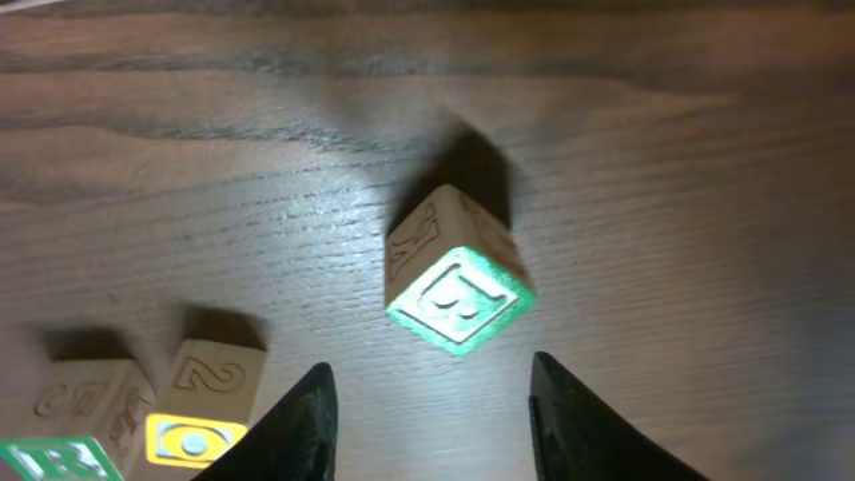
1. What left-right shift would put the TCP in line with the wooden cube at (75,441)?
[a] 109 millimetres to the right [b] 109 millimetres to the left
[b] 109 millimetres to the left
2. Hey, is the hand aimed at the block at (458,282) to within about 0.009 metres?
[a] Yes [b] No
[b] No
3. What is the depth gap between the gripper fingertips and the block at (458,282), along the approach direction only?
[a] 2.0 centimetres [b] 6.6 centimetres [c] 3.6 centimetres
[a] 2.0 centimetres
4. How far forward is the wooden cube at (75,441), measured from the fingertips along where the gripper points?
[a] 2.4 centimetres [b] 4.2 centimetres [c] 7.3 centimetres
[a] 2.4 centimetres
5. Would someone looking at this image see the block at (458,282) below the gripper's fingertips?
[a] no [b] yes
[a] no
